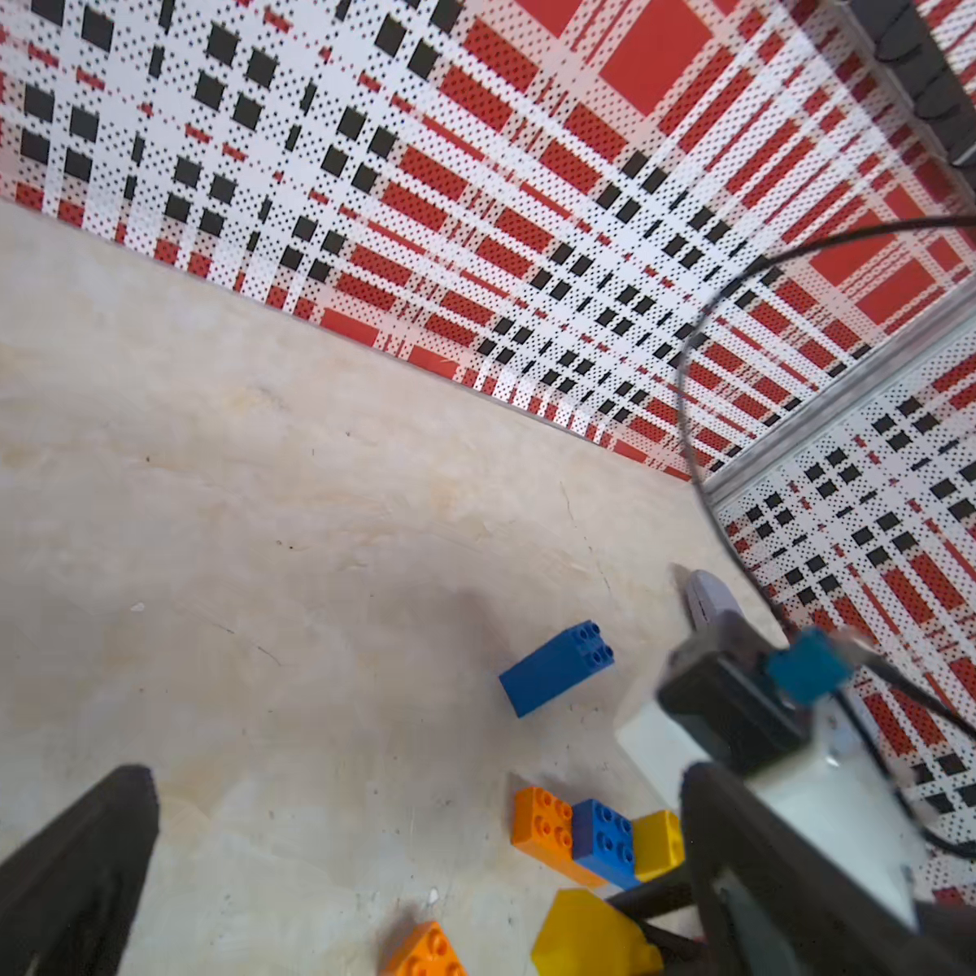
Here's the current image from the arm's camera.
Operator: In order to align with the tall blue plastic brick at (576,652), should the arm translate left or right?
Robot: right
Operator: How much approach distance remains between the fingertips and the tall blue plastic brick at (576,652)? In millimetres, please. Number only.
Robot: 219
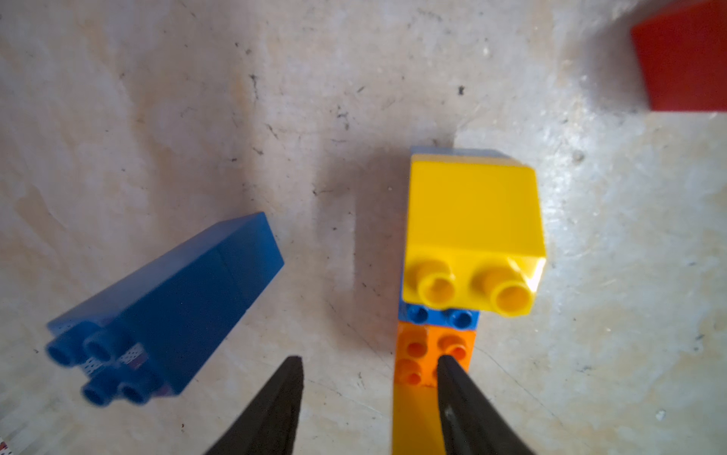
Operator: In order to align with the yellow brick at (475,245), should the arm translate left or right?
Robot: right
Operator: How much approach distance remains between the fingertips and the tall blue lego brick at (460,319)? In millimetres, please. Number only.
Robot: 6
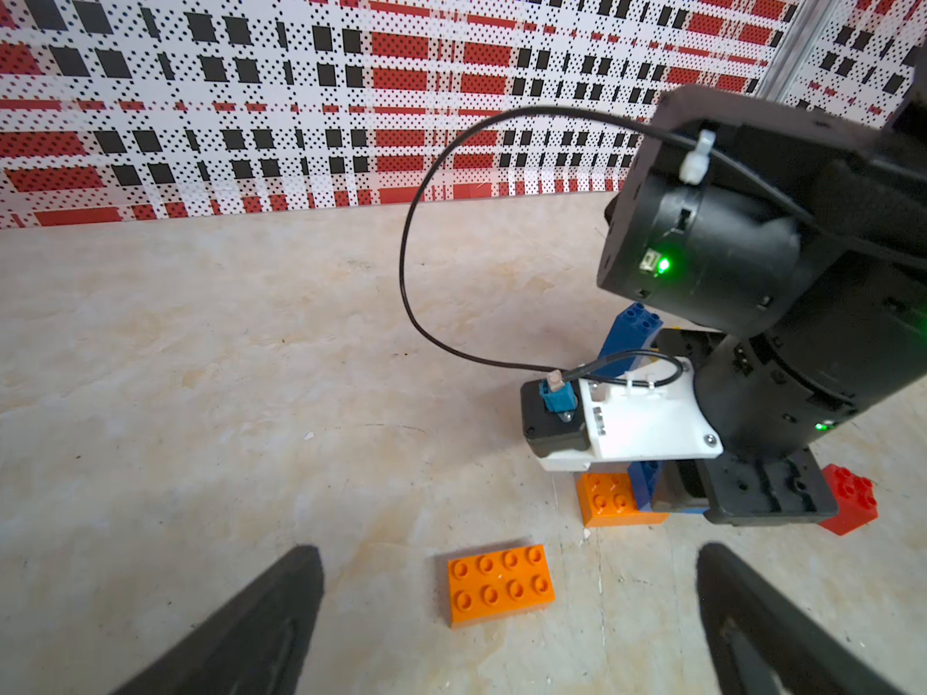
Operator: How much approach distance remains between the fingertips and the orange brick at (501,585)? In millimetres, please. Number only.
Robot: 88
